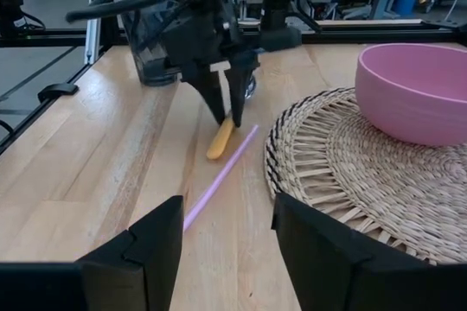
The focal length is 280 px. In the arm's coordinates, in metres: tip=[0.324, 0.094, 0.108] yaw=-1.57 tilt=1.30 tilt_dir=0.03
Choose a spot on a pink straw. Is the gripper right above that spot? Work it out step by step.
Pink straw: at (219, 176)
Going straight down, the gripper lands: below the picture
Offset right in the picture ~ 0.000 m
Offset up in the picture ~ 0.141 m
Picture right, in the arm's axes = (cos(yaw), sin(yaw)) = (cos(-1.57), sin(-1.57)) = (0.001, -1.000)
Picture up, in the arm's axes = (-sin(yaw), cos(yaw)) = (1.000, 0.001)
Move = offset right * picture right + offset up * picture up = 0.000 * (0.001, -1.000) + 0.141 * (1.000, 0.001) = (0.141, 0.000) m
New position = tip + move = (0.324, 0.094) + (0.141, 0.000) = (0.465, 0.094) m
Distance to move = sqrt(0.141**2 + 0.000**2) = 0.141 m
Lined up (within 0.02 m)? 0.141 >= 0.02, so no
